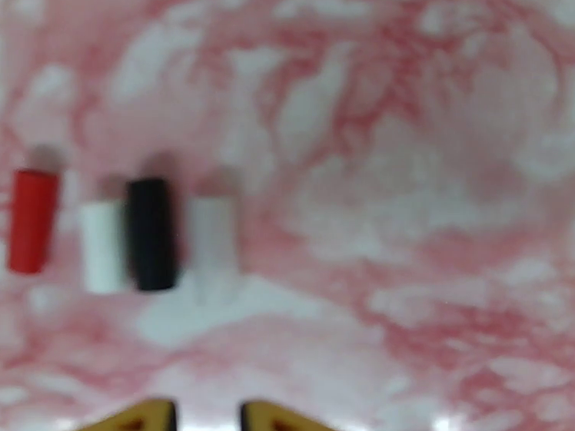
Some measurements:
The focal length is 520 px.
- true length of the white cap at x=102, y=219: 32 mm
